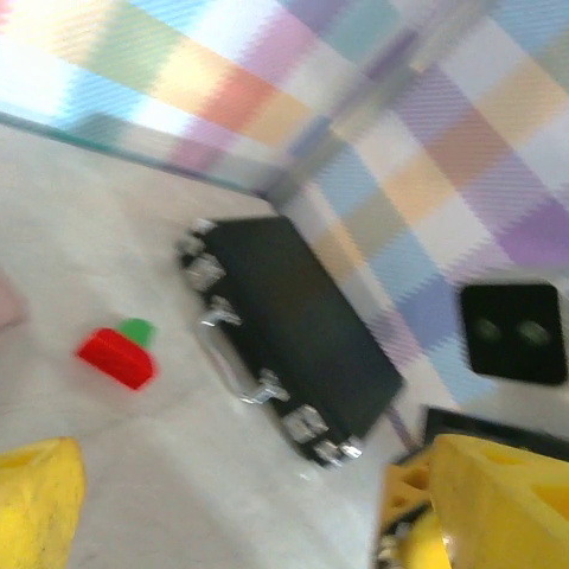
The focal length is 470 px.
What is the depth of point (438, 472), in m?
0.09
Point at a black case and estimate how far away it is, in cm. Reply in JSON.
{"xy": [327, 379], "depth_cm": 49.7}
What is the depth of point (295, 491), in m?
0.46
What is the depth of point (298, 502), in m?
0.46
